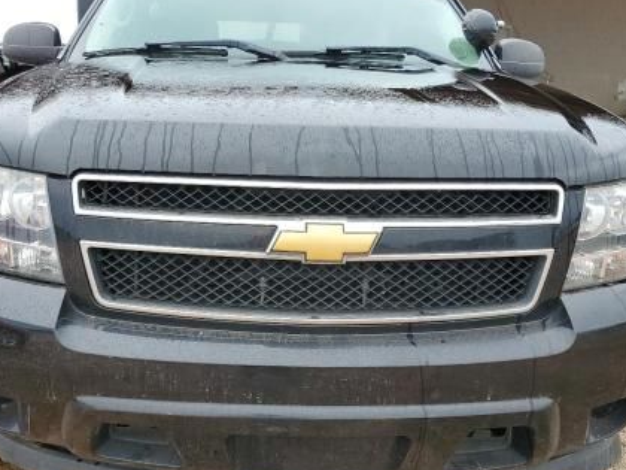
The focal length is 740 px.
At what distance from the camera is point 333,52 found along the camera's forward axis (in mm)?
2625

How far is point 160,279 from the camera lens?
5.41ft

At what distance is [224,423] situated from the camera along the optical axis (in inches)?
62.8

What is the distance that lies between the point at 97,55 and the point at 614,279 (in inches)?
72.8

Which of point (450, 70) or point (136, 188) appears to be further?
point (450, 70)

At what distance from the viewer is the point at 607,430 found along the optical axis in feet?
6.04

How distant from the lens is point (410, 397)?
5.29 ft

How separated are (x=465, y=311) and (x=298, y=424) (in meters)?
0.46

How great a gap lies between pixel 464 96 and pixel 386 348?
0.81 m

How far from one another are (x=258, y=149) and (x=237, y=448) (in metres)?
0.66

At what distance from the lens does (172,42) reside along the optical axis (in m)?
2.70

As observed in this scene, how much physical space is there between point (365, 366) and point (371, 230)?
293 mm

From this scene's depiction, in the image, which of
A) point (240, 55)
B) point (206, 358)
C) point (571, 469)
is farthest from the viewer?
point (240, 55)

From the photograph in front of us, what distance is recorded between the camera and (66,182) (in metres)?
1.65

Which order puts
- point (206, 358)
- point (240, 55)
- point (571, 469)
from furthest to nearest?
point (240, 55), point (571, 469), point (206, 358)

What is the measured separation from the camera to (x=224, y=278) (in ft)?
5.39

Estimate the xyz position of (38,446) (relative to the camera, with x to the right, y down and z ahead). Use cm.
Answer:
(-67, 51, 178)

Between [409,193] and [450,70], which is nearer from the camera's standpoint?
[409,193]

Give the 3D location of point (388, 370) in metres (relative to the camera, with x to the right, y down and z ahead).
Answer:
(0.16, 0.29, 1.60)

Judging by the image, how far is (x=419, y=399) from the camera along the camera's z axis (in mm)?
1615

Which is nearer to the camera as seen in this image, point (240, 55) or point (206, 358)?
point (206, 358)

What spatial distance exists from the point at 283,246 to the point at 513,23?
18.2 metres

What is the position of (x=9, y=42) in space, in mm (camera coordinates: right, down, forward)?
(-1312, -831, 3150)
